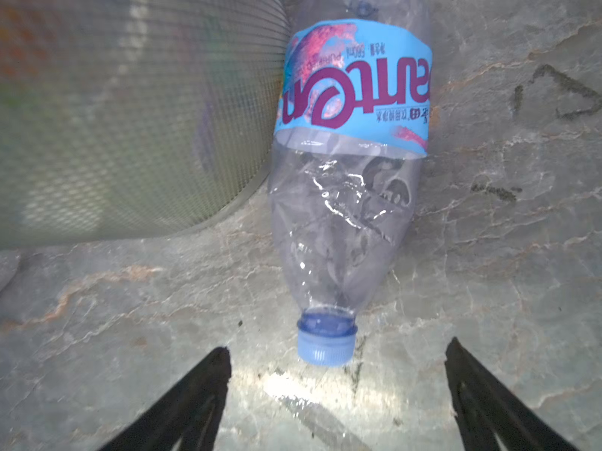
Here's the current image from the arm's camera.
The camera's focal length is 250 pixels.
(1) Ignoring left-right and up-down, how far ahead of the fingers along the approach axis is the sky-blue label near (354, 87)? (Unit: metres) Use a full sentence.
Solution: Along the tool axis, the sky-blue label near (354, 87) sits beyond the tool tip by 0.069 m.
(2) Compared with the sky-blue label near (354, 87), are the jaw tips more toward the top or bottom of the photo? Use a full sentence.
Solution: The jaw tips are closer to the bottom edge than the sky-blue label near (354, 87).
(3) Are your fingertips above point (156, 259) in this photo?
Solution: No.
